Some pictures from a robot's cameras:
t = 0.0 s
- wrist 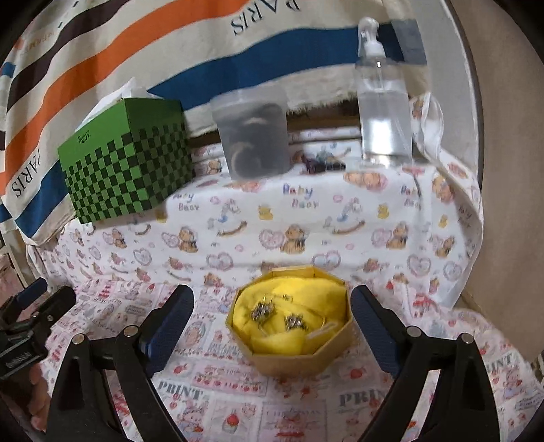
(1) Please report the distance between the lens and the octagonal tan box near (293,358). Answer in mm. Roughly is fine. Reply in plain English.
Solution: It's 139 mm away.
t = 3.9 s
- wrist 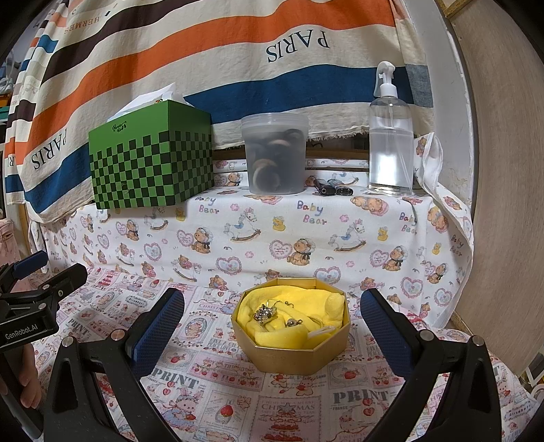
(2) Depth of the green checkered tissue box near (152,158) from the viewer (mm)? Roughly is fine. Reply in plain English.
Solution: I'd say 226 mm.
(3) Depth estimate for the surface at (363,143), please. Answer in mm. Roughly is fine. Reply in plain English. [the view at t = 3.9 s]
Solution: The camera is 367 mm from the surface at (363,143).
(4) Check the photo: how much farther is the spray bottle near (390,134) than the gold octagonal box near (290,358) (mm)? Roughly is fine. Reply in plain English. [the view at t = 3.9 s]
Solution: That's about 102 mm.
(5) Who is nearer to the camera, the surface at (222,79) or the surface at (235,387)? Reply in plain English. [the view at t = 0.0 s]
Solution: Should be the surface at (235,387).
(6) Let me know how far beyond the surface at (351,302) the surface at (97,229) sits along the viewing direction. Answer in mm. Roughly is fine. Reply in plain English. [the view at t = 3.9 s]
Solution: That's about 44 mm.
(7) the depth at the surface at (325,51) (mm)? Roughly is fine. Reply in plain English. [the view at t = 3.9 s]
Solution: 238 mm.
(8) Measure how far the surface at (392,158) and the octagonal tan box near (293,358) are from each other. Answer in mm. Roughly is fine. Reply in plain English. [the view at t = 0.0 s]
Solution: They're about 261 mm apart.
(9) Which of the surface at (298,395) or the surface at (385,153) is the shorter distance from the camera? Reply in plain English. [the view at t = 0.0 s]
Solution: The surface at (298,395), I think.
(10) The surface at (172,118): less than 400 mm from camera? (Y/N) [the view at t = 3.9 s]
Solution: Y
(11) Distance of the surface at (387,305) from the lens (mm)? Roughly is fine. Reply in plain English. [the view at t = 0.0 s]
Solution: Close to 212 mm.
